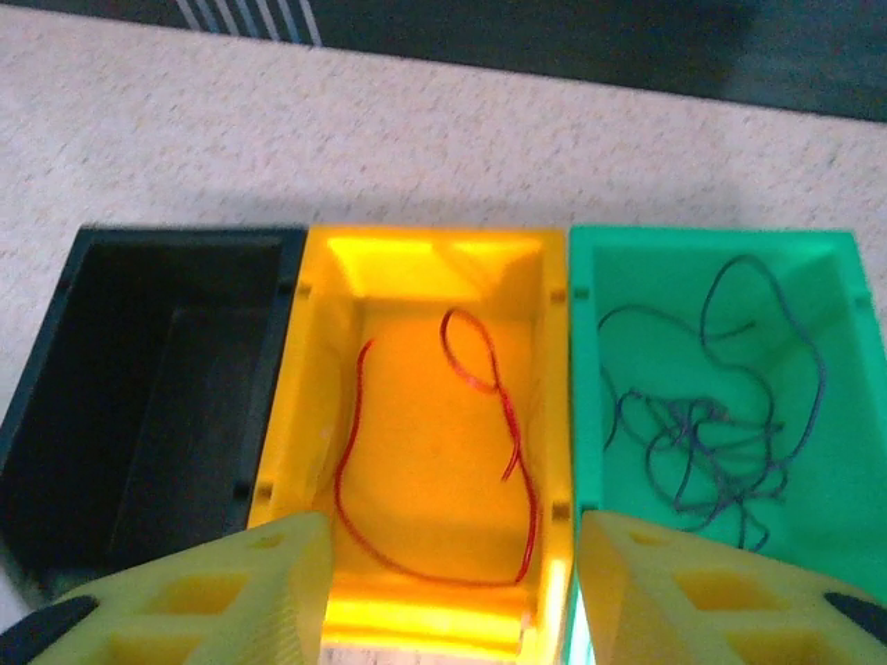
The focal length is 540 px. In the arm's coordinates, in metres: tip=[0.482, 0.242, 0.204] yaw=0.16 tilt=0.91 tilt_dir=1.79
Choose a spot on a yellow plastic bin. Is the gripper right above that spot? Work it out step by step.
Yellow plastic bin: pixel (426, 495)
Where the gripper would land: (483, 575)
Gap right in the image ≈ -0.027 m
Gap up in the image ≈ 0.038 m
Image right, in the arm's axes = (cos(yaw), sin(yaw)) = (cos(0.16), sin(0.16)) = (0.987, 0.159)
Image up, in the arm's axes = (-sin(yaw), cos(yaw)) = (-0.159, 0.987)
Move = gap right × image right + gap up × image up = -0.027 × (0.987, 0.159) + 0.038 × (-0.159, 0.987) = (-0.033, 0.033) m
Target = tip + move = (0.482, 0.242) + (-0.033, 0.033) = (0.449, 0.275) m
Distance to move = √((-0.033)² + 0.033²) = 0.047 m
Lined up (within 0.02 m)? 0.047 ≥ 0.02, so no
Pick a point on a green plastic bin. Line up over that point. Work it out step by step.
Green plastic bin: pixel (826, 525)
Where the gripper would land: (483, 575)
Gap right in the image ≈ 0.146 m
Gap up in the image ≈ 0.017 m
Image right, in the arm's axes = (cos(yaw), sin(yaw)) = (cos(0.16), sin(0.16)) = (0.987, 0.159)
Image up, in the arm's axes = (-sin(yaw), cos(yaw)) = (-0.159, 0.987)
Move = gap right × image right + gap up × image up = 0.146 × (0.987, 0.159) + 0.017 × (-0.159, 0.987) = (0.141, 0.040) m
Target = tip + move = (0.482, 0.242) + (0.141, 0.040) = (0.623, 0.282) m
Distance to move = √(0.141² + 0.040²) = 0.147 m
Lined up before moving (within 0.02 m)? 0.147 ≥ 0.02, so no
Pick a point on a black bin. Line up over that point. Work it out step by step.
Black bin: pixel (133, 428)
Where the gripper would land: (483, 575)
Gap right in the image ≈ -0.193 m
Gap up in the image ≈ 0.077 m
Image right, in the arm's axes = (cos(yaw), sin(yaw)) = (cos(0.16), sin(0.16)) = (0.987, 0.159)
Image up, in the arm's axes = (-sin(yaw), cos(yaw)) = (-0.159, 0.987)
Move = gap right × image right + gap up × image up = -0.193 × (0.987, 0.159) + 0.077 × (-0.159, 0.987) = (-0.203, 0.045) m
Target = tip + move = (0.482, 0.242) + (-0.203, 0.045) = (0.279, 0.287) m
Distance to move = √((-0.203)² + 0.045²) = 0.208 m
Lined up before moving (within 0.02 m)? 0.208 ≥ 0.02, so no
